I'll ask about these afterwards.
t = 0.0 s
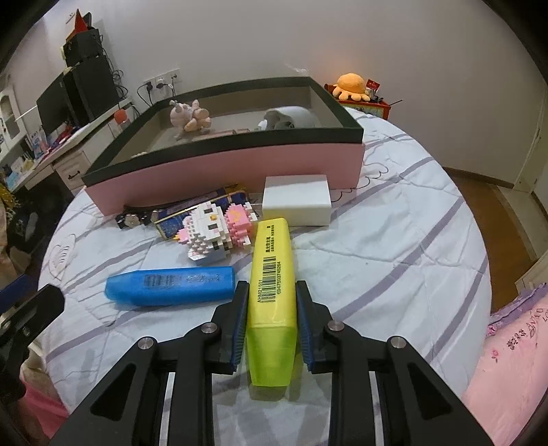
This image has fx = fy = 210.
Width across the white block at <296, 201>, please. 1.9 inches
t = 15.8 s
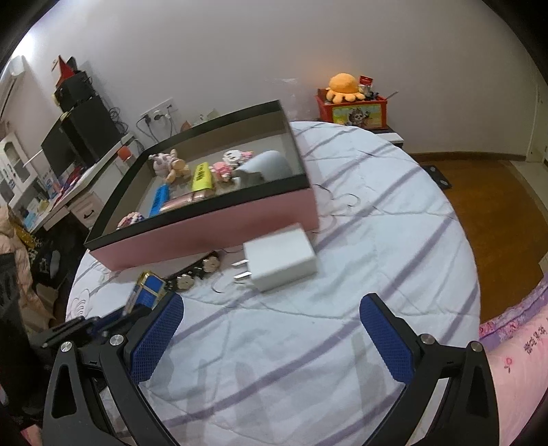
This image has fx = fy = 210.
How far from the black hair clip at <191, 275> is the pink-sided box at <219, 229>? 2.1 inches
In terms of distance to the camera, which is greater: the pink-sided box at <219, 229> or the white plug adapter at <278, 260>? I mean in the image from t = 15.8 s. The pink-sided box
